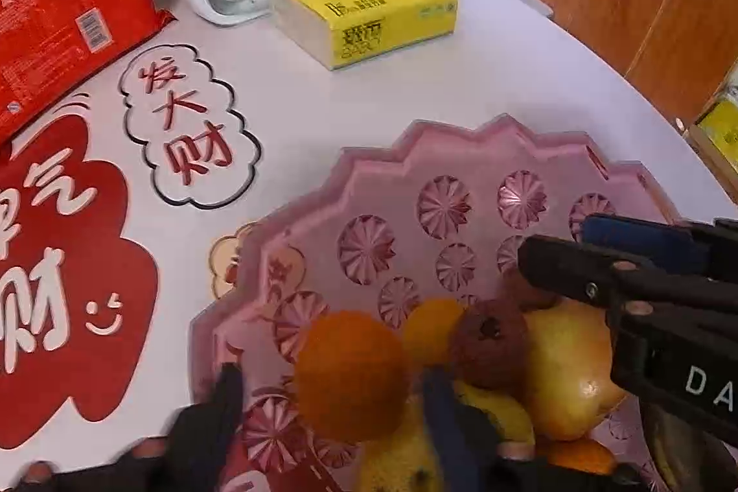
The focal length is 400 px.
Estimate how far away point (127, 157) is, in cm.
25.2
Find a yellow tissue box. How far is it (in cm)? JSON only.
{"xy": [369, 15], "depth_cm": 24.8}
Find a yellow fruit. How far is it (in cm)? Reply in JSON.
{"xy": [415, 481], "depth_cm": 10.7}
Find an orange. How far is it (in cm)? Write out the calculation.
Location: (350, 378)
Opposite edges: (293, 371), (411, 383)
Apparent span = sqrt((411 - 293)^2 + (383 - 371)^2) = 119 px
Real span ≈ 4.1 cm
Distance from the camera = focal length * real span / apparent span = 400 * 4.1 / 119 = 13.8 cm
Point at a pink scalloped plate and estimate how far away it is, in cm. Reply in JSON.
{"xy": [460, 138], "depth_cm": 16.4}
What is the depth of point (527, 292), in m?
0.160
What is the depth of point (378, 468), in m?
0.118
